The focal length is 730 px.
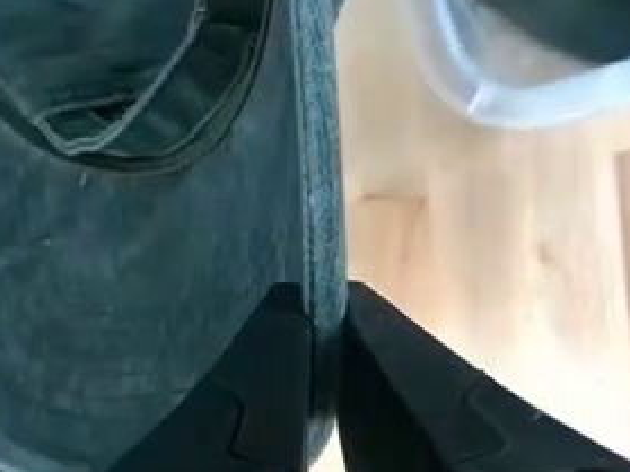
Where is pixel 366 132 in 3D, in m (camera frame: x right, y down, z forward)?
(0.027, -0.056, 0.397)

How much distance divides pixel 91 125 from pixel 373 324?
116mm

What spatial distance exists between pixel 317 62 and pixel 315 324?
39 millimetres

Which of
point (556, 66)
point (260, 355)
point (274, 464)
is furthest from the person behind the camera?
point (556, 66)

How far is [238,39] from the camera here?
0.16 meters

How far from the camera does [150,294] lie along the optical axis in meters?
0.17

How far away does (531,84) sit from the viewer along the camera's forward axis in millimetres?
372

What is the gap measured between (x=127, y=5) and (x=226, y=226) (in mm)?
63

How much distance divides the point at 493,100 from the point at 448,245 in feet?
0.25

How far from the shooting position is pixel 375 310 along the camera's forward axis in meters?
0.10

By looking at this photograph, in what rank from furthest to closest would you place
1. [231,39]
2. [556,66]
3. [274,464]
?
1. [556,66]
2. [231,39]
3. [274,464]

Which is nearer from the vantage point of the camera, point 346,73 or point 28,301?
point 28,301

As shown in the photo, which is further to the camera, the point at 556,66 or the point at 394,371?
the point at 556,66

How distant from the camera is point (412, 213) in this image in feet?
1.28

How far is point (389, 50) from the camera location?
0.39 metres

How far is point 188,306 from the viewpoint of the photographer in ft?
0.54

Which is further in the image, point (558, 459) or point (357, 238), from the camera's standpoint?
point (357, 238)

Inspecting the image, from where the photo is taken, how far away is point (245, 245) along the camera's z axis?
0.15 metres

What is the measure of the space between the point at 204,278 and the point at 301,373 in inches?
3.42

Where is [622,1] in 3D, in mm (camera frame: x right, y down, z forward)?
(142, -109, 346)

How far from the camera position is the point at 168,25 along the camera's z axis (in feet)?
0.57

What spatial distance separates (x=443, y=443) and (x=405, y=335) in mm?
25

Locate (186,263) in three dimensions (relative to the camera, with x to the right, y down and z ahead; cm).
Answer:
(-2.9, 0.6, 16.5)
